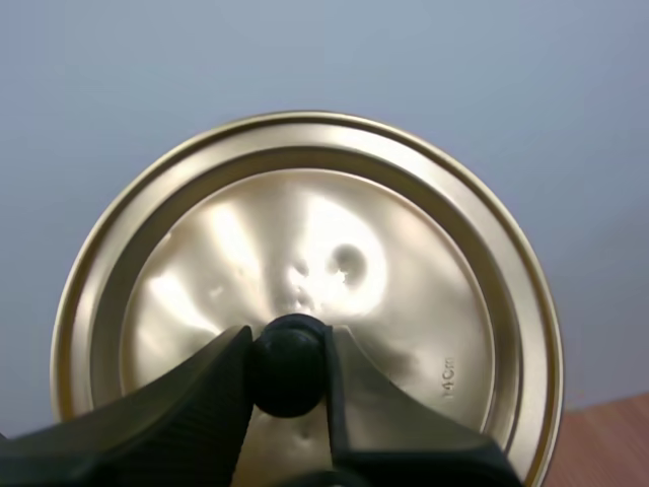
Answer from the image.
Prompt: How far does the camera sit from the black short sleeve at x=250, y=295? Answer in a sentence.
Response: The camera can't see the black short sleeve from here.

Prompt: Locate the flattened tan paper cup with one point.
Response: The camera can't see the flattened tan paper cup from here.

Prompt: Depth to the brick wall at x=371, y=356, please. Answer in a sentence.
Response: I can't tell, because I don't see any brick wall.

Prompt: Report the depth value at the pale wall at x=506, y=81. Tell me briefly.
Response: Depth: 363 mm.

